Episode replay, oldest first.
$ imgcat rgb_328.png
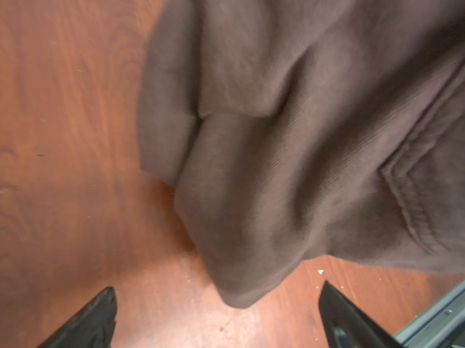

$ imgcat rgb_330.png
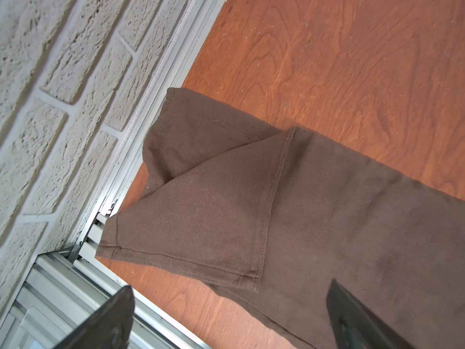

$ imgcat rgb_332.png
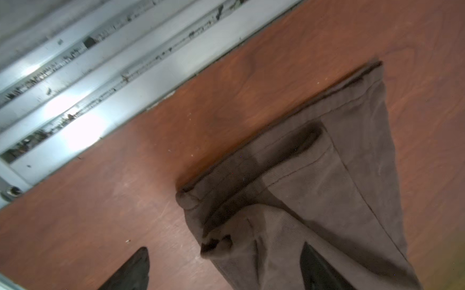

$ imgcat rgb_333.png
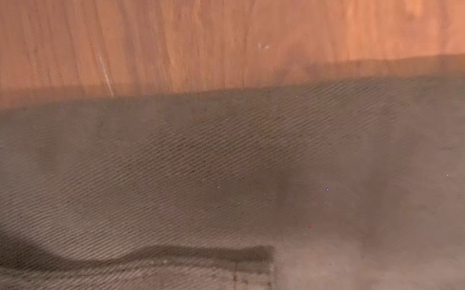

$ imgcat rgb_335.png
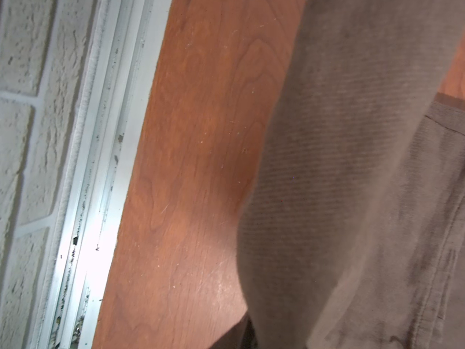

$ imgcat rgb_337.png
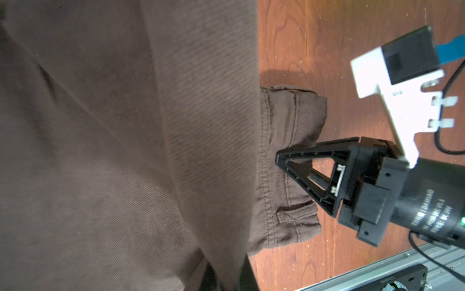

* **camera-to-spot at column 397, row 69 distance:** 12.2 cm
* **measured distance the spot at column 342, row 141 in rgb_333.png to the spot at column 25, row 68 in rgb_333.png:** 12.9 cm
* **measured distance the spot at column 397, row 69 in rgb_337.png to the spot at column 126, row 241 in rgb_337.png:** 27.5 cm
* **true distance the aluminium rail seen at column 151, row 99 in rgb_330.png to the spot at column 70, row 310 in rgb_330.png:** 32.9 cm
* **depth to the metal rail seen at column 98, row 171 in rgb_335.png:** 30.1 cm
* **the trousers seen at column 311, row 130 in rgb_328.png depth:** 9.7 cm
